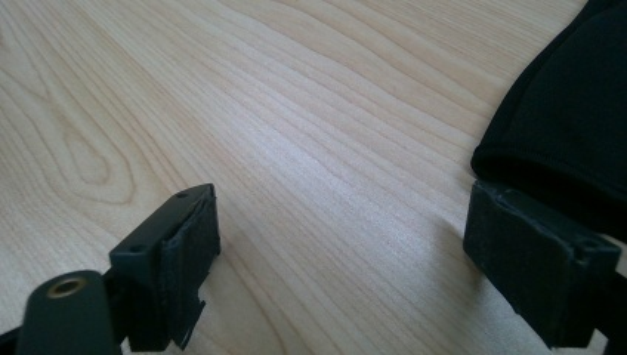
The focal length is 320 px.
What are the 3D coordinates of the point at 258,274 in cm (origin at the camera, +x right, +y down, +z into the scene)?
(-1.7, 3.0, 9.9)

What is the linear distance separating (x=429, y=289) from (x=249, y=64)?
0.115 meters

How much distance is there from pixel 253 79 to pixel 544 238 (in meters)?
0.117

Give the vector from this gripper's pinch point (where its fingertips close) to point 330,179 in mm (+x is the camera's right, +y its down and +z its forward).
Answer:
(-2, -8, 3)

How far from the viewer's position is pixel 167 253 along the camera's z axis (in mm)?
62

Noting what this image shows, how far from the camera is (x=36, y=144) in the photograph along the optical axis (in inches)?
4.71

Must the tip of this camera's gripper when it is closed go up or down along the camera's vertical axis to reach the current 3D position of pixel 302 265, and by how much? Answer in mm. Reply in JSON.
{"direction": "down", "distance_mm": 19}

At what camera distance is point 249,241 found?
0.104 meters

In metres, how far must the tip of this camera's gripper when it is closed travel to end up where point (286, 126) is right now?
0.037

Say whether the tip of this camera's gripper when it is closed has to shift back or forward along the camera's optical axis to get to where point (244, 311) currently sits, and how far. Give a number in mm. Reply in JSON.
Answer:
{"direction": "back", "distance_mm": 19}

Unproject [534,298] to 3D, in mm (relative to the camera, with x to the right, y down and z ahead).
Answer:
(47, 25, 67)

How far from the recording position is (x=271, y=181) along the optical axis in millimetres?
114

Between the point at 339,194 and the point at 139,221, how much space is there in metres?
0.068

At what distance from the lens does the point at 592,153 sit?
10.1 centimetres

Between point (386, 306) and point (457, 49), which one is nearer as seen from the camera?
point (386, 306)

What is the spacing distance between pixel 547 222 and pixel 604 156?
66 millimetres

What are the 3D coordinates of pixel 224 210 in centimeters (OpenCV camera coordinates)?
(-3.0, 1.1, 10.9)

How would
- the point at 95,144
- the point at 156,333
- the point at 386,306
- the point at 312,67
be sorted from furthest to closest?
the point at 312,67
the point at 95,144
the point at 386,306
the point at 156,333

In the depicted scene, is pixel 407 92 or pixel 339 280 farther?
pixel 407 92

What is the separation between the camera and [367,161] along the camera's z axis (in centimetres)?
11.9

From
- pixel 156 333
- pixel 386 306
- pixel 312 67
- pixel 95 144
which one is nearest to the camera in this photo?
pixel 156 333

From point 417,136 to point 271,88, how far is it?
2.50 inches

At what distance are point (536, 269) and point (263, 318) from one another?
0.070 metres

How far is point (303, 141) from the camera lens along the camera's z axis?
12.3 centimetres

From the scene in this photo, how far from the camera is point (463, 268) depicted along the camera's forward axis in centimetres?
10.1

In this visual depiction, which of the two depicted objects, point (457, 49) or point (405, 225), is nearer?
point (405, 225)

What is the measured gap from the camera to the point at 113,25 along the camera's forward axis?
0.502ft
